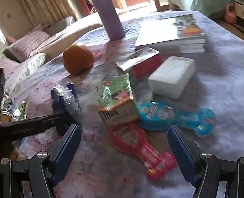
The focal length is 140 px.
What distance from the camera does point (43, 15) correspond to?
2.117 metres

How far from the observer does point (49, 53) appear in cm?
174.9

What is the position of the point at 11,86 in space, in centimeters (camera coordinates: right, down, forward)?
(-116.5, -10.4, 118.0)

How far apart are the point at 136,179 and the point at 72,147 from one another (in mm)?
96

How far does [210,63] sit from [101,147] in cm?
24.5

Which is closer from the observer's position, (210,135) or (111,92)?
(210,135)

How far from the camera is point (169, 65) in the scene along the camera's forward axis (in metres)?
0.230

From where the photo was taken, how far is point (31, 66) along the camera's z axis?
148.0 cm

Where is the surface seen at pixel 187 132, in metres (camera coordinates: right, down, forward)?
(0.084, 0.045, 0.166)

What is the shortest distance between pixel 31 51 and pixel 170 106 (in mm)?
2357

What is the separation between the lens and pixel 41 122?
201 mm

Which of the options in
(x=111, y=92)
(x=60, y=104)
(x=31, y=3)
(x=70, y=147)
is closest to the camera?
(x=70, y=147)

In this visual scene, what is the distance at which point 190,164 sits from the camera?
2.81 inches

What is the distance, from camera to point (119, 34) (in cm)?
48.0

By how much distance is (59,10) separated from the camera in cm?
212.9

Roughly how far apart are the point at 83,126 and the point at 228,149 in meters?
0.229

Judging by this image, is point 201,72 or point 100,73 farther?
point 100,73
